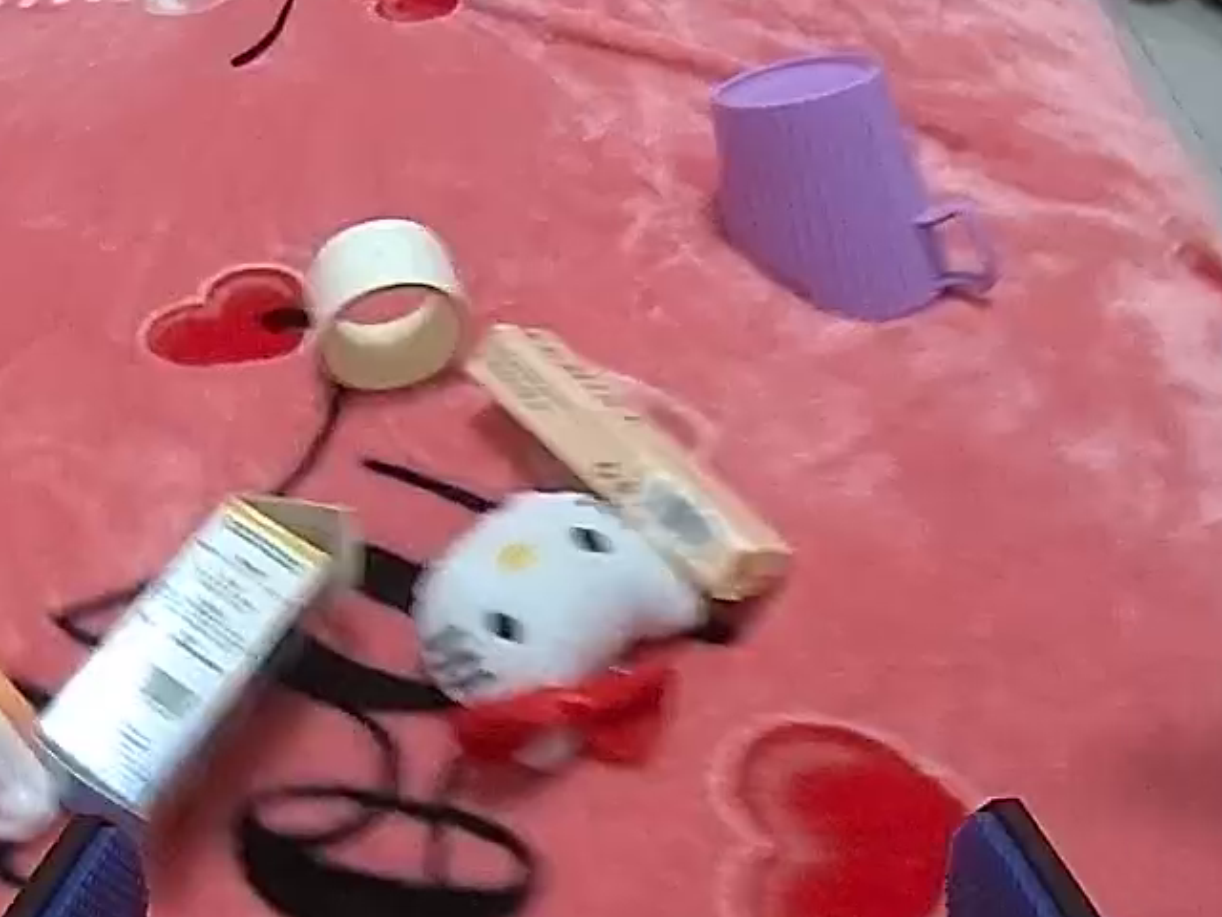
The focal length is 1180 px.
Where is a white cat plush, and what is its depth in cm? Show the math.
Pixel: (529, 589)
Endpoints: (454, 544), (647, 738)
Size in pixels = √((647 - 454)² + (738 - 544)²) = 274 px
Actual size ≈ 5.9 cm
Distance from the camera = focal length × actual size / size in pixels = 1180 × 5.9 / 274 = 25.4 cm
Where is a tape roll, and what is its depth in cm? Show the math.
Pixel: (386, 300)
Endpoints: (362, 222), (409, 387)
Size in pixels = √((409 - 362)² + (387 - 222)²) = 172 px
Actual size ≈ 4.6 cm
Distance from the camera = focal length × actual size / size in pixels = 1180 × 4.6 / 172 = 31.6 cm
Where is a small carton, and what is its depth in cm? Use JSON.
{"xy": [195, 644], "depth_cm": 21.9}
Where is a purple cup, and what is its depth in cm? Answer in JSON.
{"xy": [835, 180], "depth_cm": 32.8}
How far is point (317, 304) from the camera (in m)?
0.29
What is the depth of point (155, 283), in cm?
34.3
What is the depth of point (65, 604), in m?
0.27
